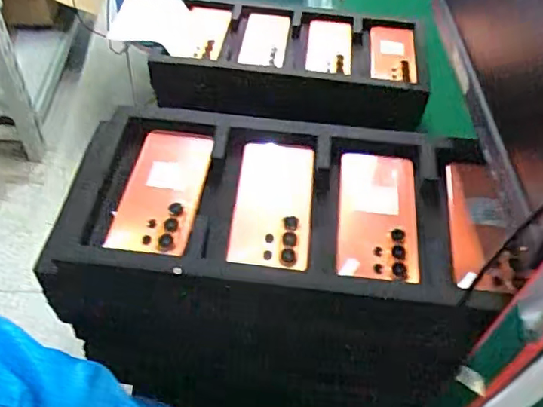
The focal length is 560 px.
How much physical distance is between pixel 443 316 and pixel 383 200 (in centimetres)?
14.4

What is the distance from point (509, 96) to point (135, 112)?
789mm

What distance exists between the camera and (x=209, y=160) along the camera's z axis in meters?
0.623

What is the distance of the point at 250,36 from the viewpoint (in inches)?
44.94

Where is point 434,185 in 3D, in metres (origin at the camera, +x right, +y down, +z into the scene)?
(0.181, -0.021, 0.617)

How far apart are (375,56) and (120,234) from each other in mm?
681

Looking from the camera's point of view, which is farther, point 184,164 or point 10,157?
point 10,157

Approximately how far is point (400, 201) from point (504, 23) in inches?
20.89

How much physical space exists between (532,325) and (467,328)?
0.123 m

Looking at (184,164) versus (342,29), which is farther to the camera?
(342,29)

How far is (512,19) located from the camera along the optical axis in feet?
3.030

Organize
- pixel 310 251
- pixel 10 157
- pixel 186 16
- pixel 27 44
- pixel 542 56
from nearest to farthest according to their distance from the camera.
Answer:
1. pixel 310 251
2. pixel 542 56
3. pixel 186 16
4. pixel 10 157
5. pixel 27 44

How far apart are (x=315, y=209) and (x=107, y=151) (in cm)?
24.0

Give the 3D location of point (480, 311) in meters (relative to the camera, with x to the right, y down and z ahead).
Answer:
(0.188, 0.097, 0.498)

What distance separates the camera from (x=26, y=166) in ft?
6.367

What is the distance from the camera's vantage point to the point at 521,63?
3.347 feet

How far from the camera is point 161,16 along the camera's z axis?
1.783 m

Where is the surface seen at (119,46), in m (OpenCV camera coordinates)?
(-0.509, -0.527, 1.863)

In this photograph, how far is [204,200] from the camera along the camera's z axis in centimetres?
58.4

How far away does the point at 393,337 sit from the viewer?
55.1 cm

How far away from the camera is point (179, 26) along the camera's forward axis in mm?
1760

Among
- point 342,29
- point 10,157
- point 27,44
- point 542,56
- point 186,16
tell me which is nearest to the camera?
point 542,56

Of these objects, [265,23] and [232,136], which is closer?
[232,136]
